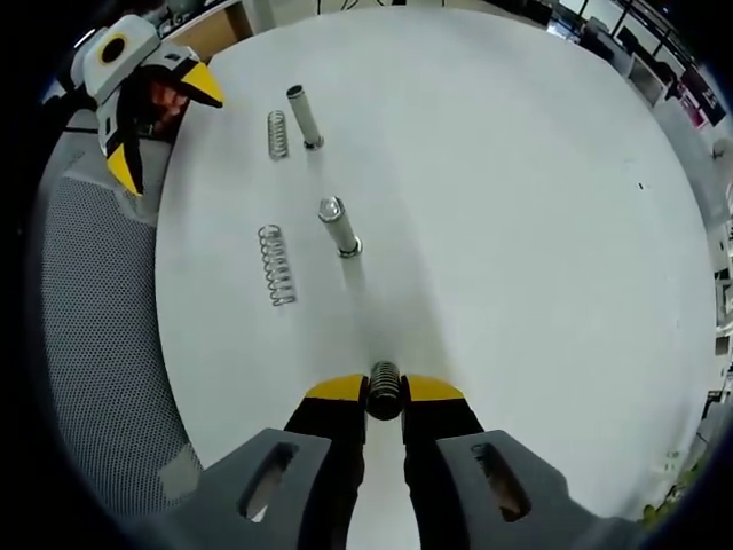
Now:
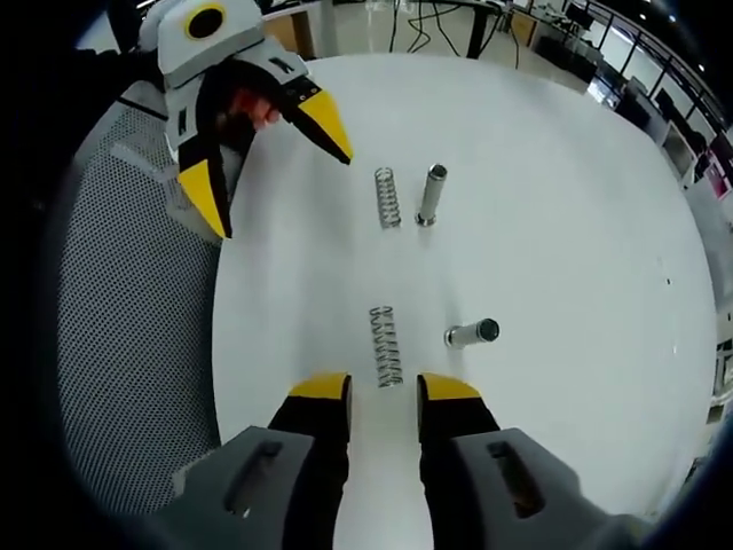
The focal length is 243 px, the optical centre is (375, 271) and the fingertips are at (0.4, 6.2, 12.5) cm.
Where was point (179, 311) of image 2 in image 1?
[132, 297]
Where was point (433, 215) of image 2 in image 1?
[318, 138]
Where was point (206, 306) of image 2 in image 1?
[150, 284]
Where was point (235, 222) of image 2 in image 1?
[166, 196]
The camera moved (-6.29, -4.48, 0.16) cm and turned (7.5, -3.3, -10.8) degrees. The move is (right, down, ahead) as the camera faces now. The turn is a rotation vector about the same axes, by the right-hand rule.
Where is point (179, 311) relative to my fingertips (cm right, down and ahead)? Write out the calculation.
Match in image 1: (132, 297)
Lens distortion: too large to triangulate
Depth: about 15.7 cm
Right of the camera: about -16.9 cm
Down from the camera: about 3.4 cm
Offset = (right, down, depth) - fingertips = (-16.9, 3.4, 15.7) - (0.4, 6.2, 12.5) = (-17.3, -2.8, 3.2) cm
Between the fingers? no
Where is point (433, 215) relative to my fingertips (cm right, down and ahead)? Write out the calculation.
Match in image 1: (318, 138)
Lens distortion: too large to triangulate
Depth: about 17.5 cm
Right of the camera: about 4.4 cm
Down from the camera: about -4.2 cm
Offset = (right, down, depth) - fingertips = (4.4, -4.2, 17.5) - (0.4, 6.2, 12.5) = (4.0, -10.4, 5.0) cm
Between the fingers? no
